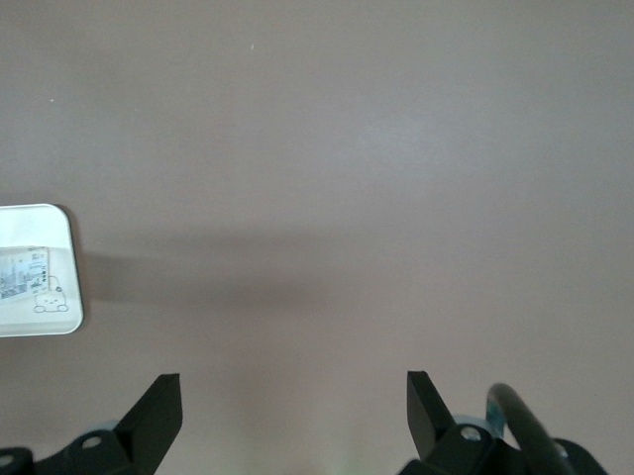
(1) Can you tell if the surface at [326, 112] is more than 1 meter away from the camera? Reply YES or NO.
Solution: NO
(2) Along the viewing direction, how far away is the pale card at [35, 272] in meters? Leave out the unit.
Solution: 0.633
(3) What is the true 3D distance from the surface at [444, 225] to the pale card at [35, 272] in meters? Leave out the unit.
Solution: 0.674
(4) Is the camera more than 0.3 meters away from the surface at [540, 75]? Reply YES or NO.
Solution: YES
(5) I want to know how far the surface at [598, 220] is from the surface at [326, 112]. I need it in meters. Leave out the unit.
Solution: 0.450
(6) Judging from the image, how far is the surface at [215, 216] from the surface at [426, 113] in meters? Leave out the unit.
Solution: 0.363
